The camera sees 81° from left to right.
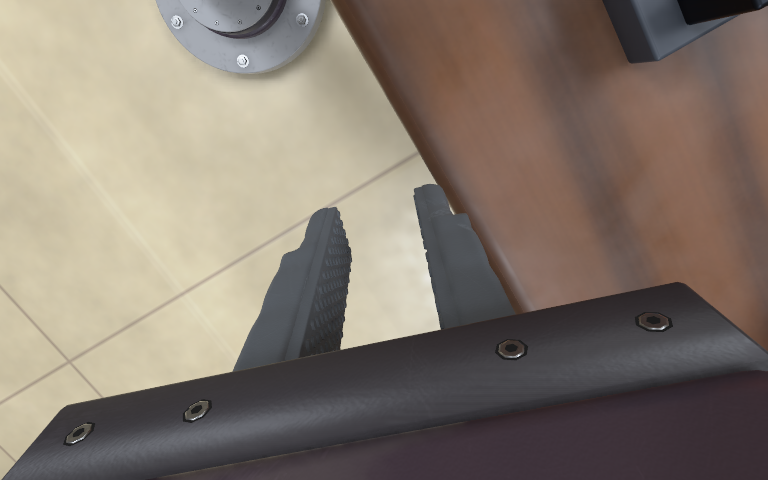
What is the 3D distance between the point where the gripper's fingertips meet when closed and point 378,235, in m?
0.93

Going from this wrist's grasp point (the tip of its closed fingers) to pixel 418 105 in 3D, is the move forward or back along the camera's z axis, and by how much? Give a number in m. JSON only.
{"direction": "forward", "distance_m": 0.058}

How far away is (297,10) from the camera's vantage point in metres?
0.92

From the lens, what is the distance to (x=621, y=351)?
62 mm

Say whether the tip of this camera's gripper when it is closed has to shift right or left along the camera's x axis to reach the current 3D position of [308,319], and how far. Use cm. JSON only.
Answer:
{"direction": "left", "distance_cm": 1.8}

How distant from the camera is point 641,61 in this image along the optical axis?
21.4 centimetres

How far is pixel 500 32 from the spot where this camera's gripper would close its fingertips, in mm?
124

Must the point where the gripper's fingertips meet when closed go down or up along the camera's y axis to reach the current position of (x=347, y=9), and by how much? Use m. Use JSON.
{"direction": "up", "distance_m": 0.113}

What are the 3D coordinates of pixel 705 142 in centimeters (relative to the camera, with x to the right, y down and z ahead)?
(17.1, -5.2, 23.8)

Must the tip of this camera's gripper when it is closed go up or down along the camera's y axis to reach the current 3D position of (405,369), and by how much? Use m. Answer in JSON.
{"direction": "down", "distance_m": 0.027}

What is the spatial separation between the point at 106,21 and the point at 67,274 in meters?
0.67

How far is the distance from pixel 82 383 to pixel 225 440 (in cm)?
160.7

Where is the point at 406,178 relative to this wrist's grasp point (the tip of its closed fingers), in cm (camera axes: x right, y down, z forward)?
(5.4, -13.9, 87.9)

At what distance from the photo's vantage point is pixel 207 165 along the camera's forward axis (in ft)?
3.58

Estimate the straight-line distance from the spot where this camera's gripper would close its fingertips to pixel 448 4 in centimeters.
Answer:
12.4

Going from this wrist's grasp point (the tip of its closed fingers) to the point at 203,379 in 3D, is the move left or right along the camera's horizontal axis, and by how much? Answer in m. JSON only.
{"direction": "left", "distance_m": 0.031}

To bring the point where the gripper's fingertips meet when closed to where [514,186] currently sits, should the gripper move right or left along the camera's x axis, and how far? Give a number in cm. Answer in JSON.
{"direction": "right", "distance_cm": 7.5}

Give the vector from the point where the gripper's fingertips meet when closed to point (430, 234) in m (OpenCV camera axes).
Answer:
(0.015, 0.005, -0.049)

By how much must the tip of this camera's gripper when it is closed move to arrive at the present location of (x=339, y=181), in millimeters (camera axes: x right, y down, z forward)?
(-106, -134, 894)

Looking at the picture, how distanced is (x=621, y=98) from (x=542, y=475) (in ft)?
0.78
